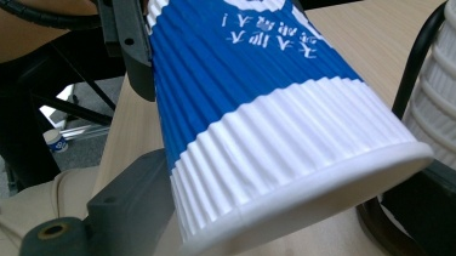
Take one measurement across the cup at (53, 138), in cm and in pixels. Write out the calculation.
Real span ≈ 11.1 cm
Endpoints: (48, 131), (62, 151)
Span in pixels = √((62 − 48)² + (151 − 131)²) = 24 px
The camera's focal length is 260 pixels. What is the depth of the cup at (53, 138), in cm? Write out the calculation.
Depth = focal length × real span / span in pixels = 260 × 11.1 / 24 = 120.2 cm
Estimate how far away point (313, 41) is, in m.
0.07
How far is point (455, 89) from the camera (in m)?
0.11
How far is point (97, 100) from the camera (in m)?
1.48
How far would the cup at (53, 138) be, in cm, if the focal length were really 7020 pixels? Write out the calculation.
Depth = focal length × real span / span in pixels = 7020 × 11.1 / 24 = 3246.8 cm
